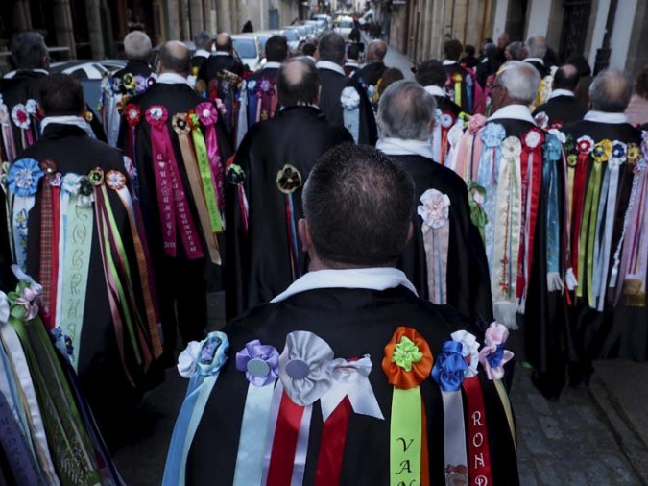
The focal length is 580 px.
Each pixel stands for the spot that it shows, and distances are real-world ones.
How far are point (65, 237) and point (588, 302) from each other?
3.12 m

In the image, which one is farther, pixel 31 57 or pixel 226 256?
pixel 31 57

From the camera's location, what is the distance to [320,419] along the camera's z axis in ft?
4.50

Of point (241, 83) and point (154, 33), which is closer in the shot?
point (241, 83)

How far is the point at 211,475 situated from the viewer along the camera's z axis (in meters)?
1.41

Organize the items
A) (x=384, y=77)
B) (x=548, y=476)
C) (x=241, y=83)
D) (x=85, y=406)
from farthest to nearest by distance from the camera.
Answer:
(x=241, y=83), (x=384, y=77), (x=548, y=476), (x=85, y=406)

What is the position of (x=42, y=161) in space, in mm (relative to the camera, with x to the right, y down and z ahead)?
(-1381, -398, 2894)

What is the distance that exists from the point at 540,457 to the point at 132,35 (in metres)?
5.42

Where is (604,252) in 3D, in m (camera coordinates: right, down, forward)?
(1.77, 0.06, 3.65)

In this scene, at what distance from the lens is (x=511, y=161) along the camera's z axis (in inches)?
134

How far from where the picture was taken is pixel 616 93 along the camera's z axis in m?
3.46

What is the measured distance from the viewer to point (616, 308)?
3737 millimetres

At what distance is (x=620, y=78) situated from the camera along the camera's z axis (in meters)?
3.46

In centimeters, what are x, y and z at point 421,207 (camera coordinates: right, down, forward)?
(45, -16, 267)

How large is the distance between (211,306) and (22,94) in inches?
89.7

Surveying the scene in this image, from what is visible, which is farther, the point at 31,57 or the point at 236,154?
the point at 31,57

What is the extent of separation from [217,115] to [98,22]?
15861 mm

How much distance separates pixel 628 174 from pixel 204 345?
3.07m

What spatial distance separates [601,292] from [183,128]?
3023mm

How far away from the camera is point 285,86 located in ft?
11.7

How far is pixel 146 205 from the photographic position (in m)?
4.22

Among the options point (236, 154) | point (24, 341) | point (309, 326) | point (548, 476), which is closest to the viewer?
point (309, 326)

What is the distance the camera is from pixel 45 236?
2.95 meters
